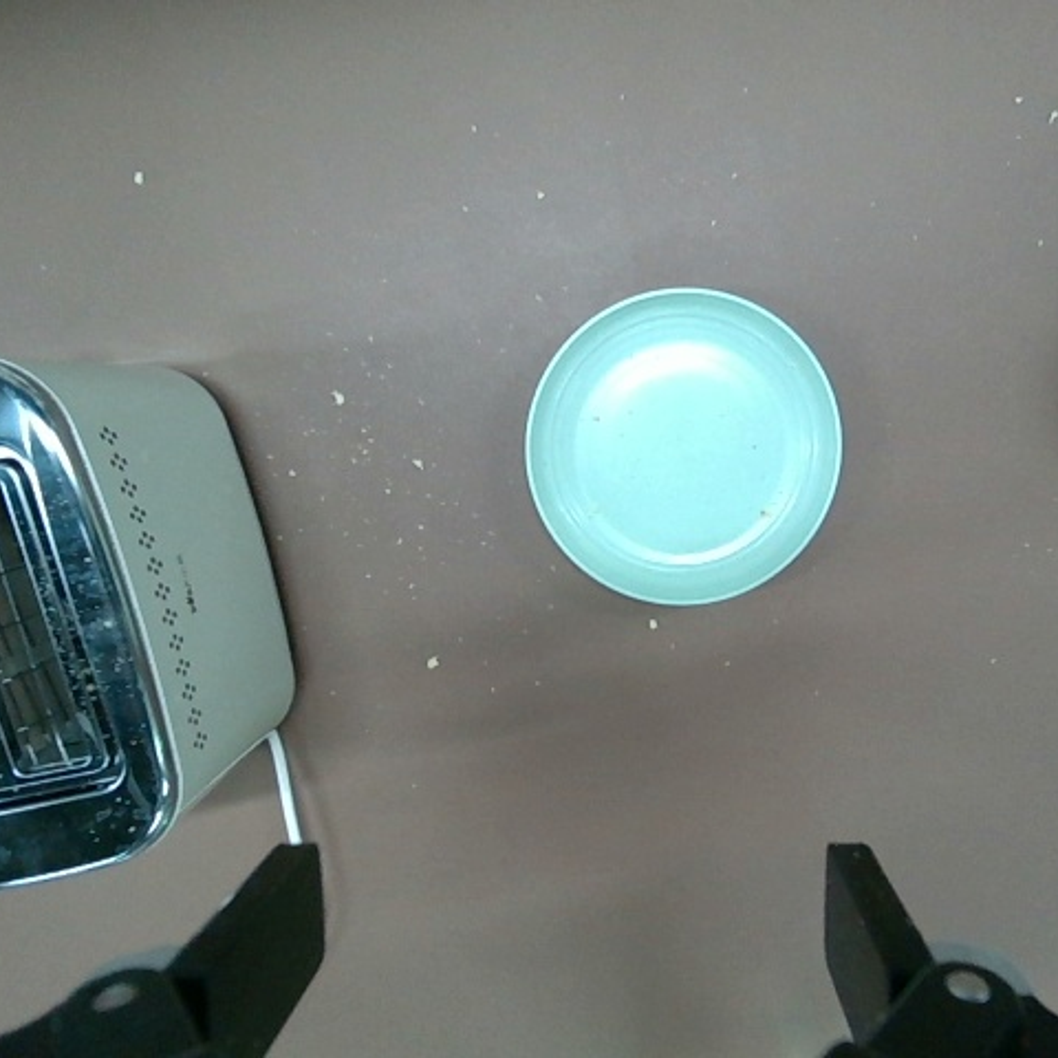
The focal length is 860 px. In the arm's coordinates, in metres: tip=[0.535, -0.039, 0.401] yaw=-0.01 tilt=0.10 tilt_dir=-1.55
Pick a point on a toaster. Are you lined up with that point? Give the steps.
Toaster: pixel (106, 651)
Spot straight below the gripper: (612, 514)
Gap right in the picture ≈ -0.232 m
Gap up in the picture ≈ -0.029 m
Picture right, in the arm's axes = (cos(yaw), sin(yaw)) = (cos(-0.01), sin(-0.01)) = (1.000, -0.010)
Picture up, in the arm's axes = (-sin(yaw), cos(yaw)) = (0.010, 1.000)
Move = gap right × picture right + gap up × picture up = -0.232 × (1.000, -0.010) + (-0.029) × (0.010, 1.000) = (-0.232, -0.027) m
Goal = tip + move = (0.535, -0.039) + (-0.232, -0.027) = (0.303, -0.066) m
Length of the move = √((-0.232)² + (-0.027)²) = 0.234 m
Lined up (within 0.02 m)? 0.234 ≥ 0.02, so no
